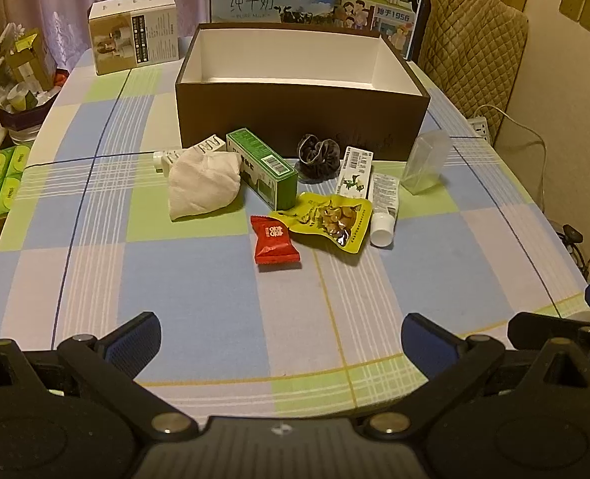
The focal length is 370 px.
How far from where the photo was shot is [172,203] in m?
0.42

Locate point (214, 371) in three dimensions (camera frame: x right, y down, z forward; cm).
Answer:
(-7.3, 12.3, 32.6)

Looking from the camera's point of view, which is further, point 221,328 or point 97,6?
point 97,6

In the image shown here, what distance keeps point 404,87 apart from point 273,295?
0.39 metres

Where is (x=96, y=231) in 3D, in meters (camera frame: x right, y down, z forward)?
(-0.244, -0.008, 0.415)

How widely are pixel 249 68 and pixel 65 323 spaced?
0.55 metres

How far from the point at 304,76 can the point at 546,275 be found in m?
0.55

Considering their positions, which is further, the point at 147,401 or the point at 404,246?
the point at 404,246

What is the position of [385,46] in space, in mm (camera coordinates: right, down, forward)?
(167, -348, 602)

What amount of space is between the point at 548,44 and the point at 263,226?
1.07 metres

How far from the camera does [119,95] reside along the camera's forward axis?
0.61 metres

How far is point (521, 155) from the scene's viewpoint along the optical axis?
106.7cm

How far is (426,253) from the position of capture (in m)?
0.44

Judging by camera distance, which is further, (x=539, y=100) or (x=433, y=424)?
(x=539, y=100)

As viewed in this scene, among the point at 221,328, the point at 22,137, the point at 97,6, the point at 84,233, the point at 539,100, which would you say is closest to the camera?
the point at 221,328

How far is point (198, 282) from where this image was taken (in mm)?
387

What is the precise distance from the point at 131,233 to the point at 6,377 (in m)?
0.37

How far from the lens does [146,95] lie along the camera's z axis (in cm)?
61.7

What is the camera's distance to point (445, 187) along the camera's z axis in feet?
1.73

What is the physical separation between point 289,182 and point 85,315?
274mm

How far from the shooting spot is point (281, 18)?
0.71 meters

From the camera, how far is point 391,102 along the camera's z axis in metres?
0.47

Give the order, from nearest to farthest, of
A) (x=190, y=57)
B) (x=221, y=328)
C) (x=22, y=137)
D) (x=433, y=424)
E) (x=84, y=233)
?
1. (x=433, y=424)
2. (x=221, y=328)
3. (x=84, y=233)
4. (x=190, y=57)
5. (x=22, y=137)
